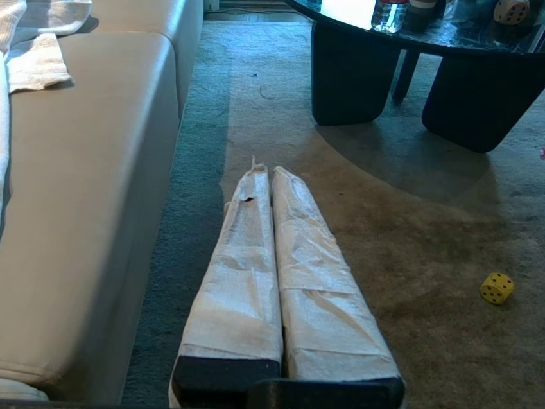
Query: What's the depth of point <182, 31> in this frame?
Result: 39.7 inches.
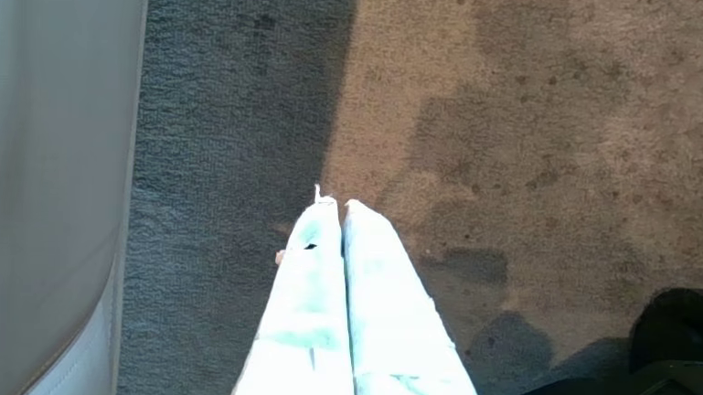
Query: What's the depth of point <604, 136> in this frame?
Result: 20.8 inches.
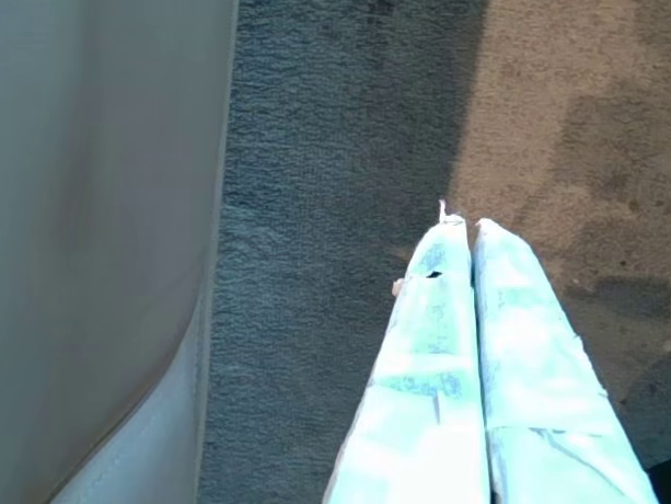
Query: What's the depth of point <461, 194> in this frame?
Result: 20.1 inches.
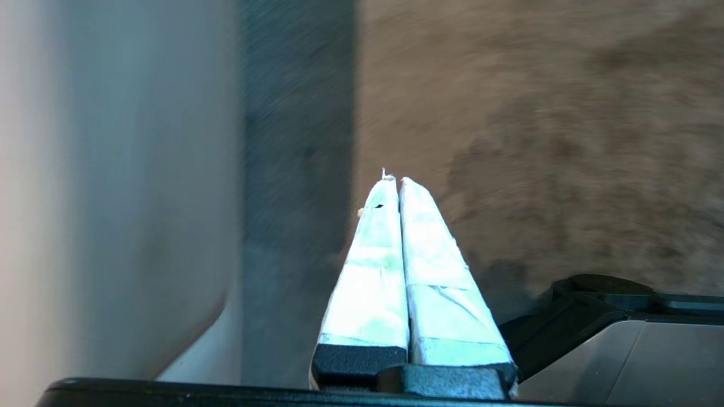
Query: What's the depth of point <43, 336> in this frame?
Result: 6.8 inches.
